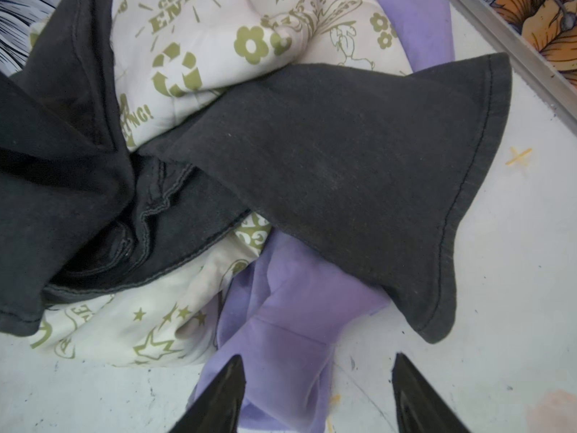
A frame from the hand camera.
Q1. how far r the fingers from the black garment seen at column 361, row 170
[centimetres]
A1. 10.1 cm

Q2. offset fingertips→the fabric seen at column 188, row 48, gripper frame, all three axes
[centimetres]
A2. 6.7 cm to the left, 11.0 cm up, 9.7 cm forward

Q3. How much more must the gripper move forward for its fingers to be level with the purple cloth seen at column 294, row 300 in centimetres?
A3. 3.2 cm

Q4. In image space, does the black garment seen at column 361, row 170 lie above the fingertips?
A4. yes

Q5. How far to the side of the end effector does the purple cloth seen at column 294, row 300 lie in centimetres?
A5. 1.0 cm to the left

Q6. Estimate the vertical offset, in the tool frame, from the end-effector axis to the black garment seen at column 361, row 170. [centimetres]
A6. 5.2 cm up

